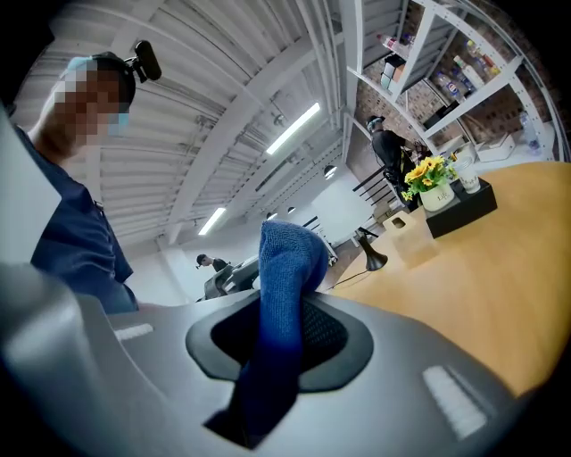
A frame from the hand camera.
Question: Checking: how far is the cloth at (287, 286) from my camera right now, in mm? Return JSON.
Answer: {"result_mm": 82}

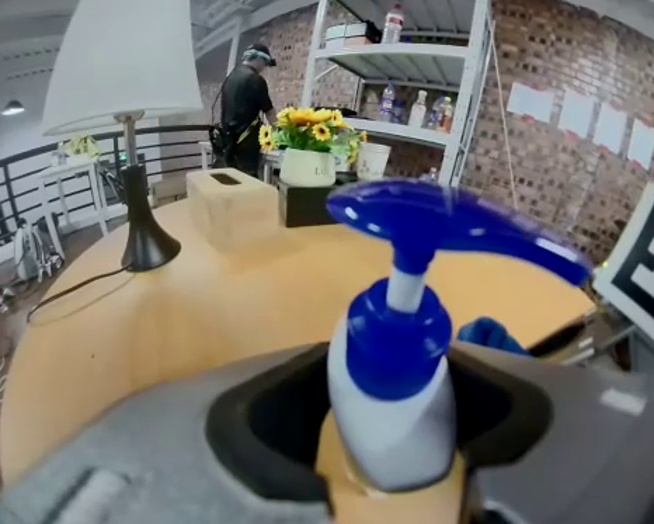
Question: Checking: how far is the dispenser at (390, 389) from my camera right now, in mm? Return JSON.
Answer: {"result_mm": 65}

